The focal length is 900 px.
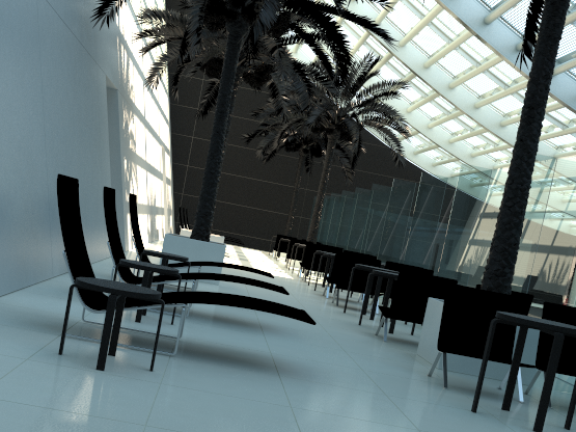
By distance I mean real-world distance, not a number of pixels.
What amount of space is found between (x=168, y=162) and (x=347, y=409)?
104 ft

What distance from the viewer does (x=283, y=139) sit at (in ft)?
123

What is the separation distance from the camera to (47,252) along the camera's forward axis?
1029 centimetres

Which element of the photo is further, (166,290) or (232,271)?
(232,271)

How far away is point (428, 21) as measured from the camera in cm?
2401

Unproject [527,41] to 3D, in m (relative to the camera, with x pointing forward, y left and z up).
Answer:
(11.53, -2.93, 2.11)

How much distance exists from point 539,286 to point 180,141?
96.2 feet

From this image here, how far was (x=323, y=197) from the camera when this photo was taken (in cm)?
2849

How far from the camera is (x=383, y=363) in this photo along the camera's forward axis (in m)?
8.55

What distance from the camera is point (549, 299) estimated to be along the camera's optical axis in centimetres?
1113

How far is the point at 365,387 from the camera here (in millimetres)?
6876

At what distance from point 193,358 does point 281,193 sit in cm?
3327

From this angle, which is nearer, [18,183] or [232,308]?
[18,183]

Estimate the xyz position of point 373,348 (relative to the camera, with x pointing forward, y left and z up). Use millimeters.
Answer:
(9711, -920, -1430)

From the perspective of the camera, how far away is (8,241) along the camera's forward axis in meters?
8.45

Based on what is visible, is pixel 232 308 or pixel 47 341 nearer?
pixel 47 341

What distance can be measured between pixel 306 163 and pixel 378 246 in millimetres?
15666

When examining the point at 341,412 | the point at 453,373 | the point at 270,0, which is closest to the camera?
the point at 341,412

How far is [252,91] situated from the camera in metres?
39.8

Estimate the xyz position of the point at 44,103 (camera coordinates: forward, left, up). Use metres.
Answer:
(10.64, 2.82, 1.29)

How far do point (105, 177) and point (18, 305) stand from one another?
8.52 metres

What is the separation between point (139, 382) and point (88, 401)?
768 mm

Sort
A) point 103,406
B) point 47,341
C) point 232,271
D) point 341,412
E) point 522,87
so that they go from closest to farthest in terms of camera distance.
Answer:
point 103,406 → point 341,412 → point 47,341 → point 232,271 → point 522,87
